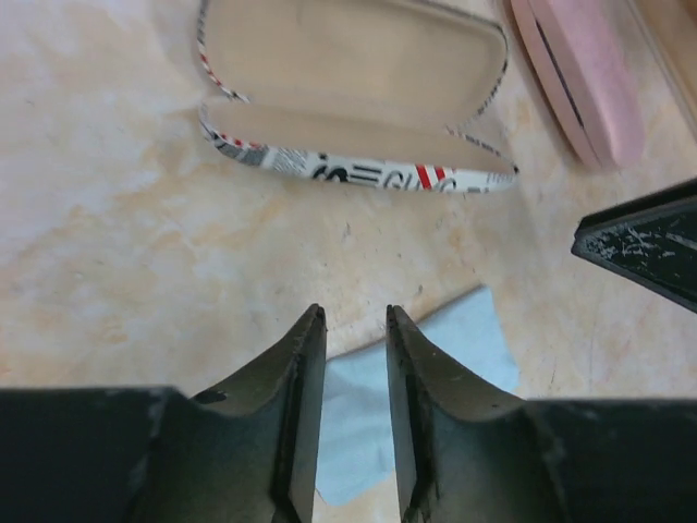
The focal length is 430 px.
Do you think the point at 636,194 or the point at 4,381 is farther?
the point at 636,194

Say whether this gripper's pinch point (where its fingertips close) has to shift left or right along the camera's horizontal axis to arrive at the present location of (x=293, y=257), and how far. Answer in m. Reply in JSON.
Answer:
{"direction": "left", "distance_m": 0.031}

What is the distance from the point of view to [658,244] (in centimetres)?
17.7

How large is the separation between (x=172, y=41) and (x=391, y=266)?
0.503 feet

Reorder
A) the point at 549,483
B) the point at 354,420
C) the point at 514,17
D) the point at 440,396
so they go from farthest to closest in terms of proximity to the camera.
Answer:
the point at 514,17, the point at 354,420, the point at 440,396, the point at 549,483

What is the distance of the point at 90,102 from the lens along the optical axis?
179 mm

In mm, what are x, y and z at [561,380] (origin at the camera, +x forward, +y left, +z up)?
(279, -137, -78)

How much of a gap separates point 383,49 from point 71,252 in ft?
0.581

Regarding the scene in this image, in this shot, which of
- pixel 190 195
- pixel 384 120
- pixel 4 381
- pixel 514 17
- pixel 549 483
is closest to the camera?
pixel 549 483

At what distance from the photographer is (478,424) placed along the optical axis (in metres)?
0.043

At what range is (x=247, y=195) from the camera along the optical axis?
0.668 ft

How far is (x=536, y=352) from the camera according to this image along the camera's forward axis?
273 mm

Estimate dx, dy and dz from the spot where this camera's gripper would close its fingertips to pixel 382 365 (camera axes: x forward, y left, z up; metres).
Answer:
(0.075, -0.014, -0.035)

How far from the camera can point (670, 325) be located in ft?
1.111

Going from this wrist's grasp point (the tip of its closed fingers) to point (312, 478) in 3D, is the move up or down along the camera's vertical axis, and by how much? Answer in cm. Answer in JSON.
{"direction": "down", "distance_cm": 3.3}

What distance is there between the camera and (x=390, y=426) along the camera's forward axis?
222mm

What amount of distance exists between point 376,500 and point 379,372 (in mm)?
64

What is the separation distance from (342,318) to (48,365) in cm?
12.5

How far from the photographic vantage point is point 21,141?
6.57 inches

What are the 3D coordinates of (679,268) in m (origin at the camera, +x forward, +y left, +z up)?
(0.176, -0.136, -0.003)

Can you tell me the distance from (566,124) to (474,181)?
142 millimetres

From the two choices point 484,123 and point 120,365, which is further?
point 484,123

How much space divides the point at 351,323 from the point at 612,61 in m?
0.248

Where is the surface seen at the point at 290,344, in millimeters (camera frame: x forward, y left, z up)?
(106, 16, -21)

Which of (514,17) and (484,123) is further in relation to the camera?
(514,17)

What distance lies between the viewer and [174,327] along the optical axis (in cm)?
18.3

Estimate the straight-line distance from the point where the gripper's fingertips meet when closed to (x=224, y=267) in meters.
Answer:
0.078
